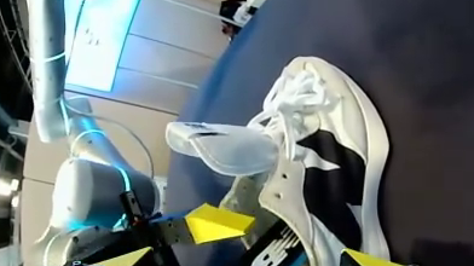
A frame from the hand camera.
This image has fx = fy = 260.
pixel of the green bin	no green bin in view
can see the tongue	true
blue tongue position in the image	not in view
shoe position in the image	<329, 165>
